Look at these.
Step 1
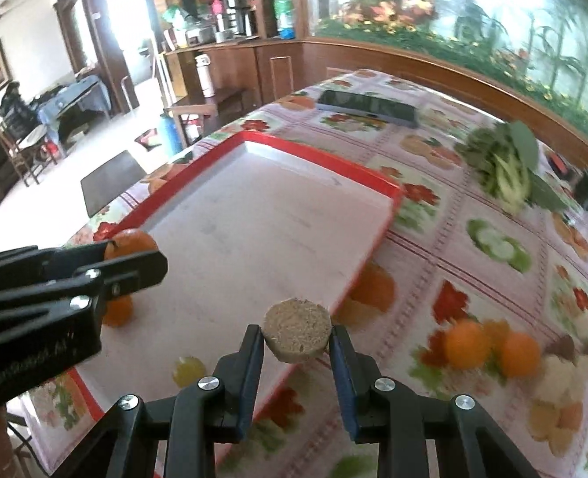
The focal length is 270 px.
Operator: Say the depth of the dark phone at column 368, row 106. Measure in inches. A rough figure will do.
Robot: 15
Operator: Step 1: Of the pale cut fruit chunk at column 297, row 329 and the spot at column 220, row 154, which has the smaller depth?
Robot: pale cut fruit chunk at column 297, row 329
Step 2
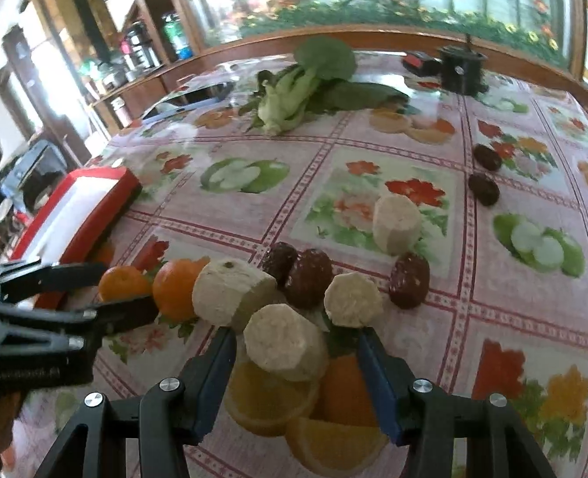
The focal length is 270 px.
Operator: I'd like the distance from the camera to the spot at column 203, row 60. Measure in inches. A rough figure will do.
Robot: 45
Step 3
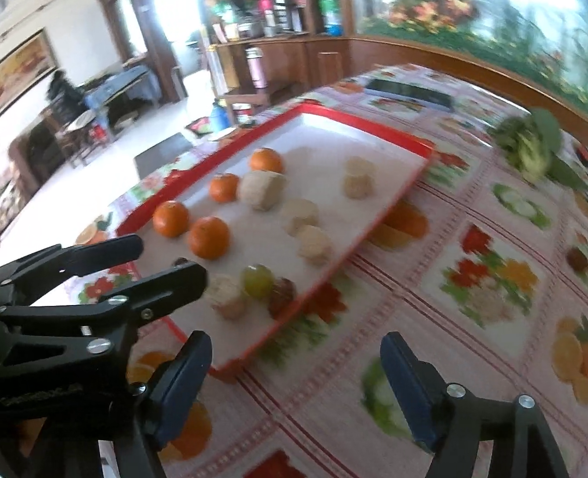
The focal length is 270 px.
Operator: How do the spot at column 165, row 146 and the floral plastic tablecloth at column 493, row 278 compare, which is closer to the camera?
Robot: floral plastic tablecloth at column 493, row 278
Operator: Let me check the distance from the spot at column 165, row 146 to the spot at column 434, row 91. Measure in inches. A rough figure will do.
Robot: 41
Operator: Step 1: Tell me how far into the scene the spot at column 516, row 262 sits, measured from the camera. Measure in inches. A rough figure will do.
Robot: 8
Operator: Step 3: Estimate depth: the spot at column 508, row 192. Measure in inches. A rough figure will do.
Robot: 9
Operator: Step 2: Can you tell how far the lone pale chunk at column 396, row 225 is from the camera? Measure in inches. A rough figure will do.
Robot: 5
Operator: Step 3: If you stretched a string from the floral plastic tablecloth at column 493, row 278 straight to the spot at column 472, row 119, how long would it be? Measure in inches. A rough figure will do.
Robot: 13
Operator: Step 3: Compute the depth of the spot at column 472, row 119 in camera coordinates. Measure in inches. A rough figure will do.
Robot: 14
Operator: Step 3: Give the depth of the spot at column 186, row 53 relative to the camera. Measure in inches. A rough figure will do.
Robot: 137
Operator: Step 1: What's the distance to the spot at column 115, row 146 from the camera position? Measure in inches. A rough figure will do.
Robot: 82
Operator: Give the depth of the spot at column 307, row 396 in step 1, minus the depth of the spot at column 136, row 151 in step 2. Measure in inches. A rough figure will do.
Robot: -7
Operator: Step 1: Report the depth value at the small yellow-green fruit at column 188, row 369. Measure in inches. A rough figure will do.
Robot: 6
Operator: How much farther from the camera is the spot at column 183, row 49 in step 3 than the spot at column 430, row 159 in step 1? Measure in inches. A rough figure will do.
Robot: 122
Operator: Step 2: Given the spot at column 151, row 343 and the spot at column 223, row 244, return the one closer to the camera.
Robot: spot at column 151, row 343
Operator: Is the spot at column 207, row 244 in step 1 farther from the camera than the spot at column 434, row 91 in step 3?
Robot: no
